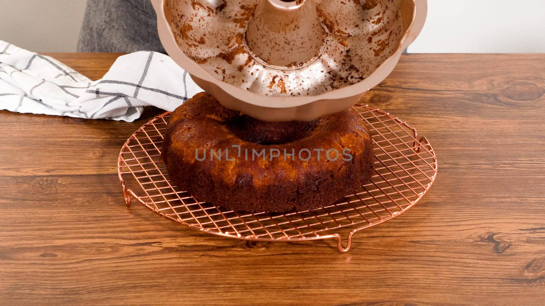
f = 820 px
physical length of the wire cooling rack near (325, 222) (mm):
320
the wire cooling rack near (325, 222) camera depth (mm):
807
